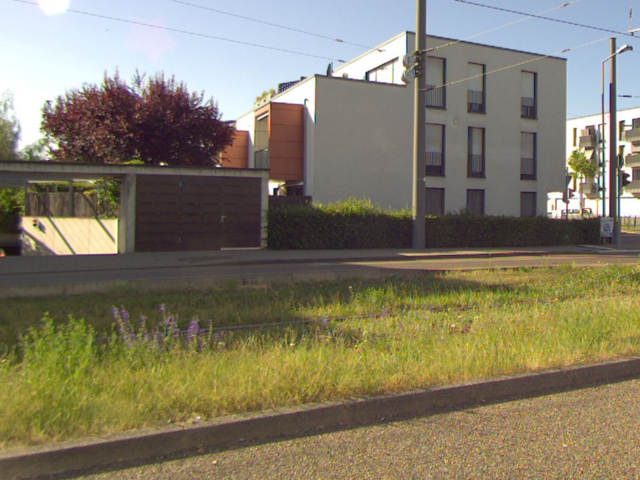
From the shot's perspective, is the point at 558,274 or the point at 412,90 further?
the point at 412,90

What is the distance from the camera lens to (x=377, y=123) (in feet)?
92.0

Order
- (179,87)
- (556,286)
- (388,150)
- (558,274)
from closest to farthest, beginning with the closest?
(556,286), (558,274), (388,150), (179,87)

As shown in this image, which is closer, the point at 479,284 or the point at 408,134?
the point at 479,284

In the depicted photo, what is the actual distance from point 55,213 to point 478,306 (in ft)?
79.8

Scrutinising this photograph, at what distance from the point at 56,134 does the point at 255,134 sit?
9.13 m

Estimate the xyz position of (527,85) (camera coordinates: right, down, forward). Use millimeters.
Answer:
(10341, -7417, 31411)

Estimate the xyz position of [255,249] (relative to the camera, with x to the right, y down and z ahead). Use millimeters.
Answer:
(-1916, 250, 21020)

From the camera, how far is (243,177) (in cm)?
2238

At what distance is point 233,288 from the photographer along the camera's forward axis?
11.5 meters

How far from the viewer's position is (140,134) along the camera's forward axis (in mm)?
27816

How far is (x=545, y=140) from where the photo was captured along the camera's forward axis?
3180cm

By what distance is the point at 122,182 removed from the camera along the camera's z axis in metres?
21.3

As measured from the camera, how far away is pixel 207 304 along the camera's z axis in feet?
30.6

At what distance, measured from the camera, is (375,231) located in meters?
24.1

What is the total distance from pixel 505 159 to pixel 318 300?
23.1 meters

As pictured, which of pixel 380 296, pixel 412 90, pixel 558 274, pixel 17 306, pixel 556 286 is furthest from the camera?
pixel 412 90

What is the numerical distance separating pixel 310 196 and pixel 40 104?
15.0 metres

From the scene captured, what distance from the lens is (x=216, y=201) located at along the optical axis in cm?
2215

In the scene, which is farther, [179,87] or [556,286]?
[179,87]

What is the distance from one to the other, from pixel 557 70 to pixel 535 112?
2.66 metres

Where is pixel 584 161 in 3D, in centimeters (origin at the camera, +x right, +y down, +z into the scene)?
(2762, -788, 6559)

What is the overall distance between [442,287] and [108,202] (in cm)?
1948
